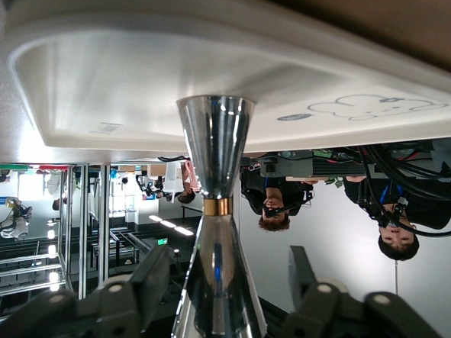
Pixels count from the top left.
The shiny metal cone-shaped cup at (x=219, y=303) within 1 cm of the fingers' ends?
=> nope
